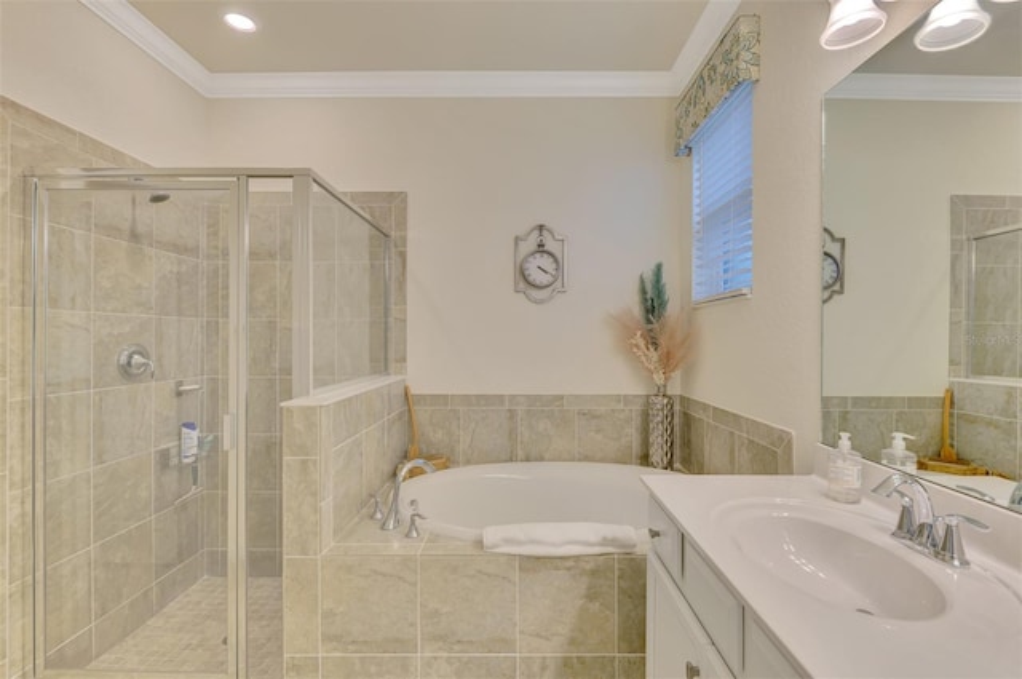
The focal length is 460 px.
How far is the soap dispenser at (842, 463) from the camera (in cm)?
110.1
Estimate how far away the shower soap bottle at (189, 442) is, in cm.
173.1
